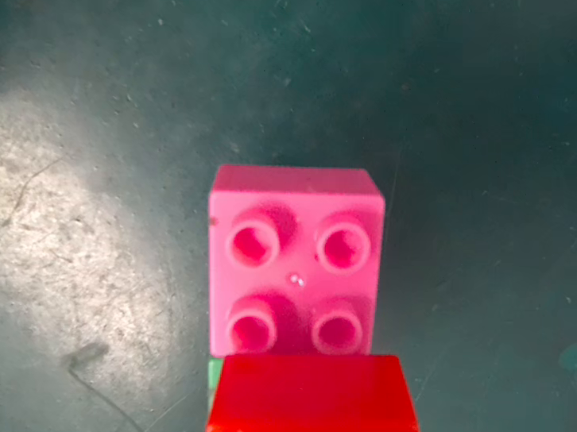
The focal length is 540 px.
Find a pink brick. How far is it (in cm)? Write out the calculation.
Position in the image: (297, 222)
Endpoints: (210, 260), (379, 260)
Span in pixels = 379 - 210 = 169 px
Physical span: about 3.0 cm
Distance from the camera = focal length * physical span / span in pixels = 540 * 3.0 / 169 = 9.6 cm
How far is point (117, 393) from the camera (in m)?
0.22
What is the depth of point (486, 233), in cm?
21.1
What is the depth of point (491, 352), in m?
0.23
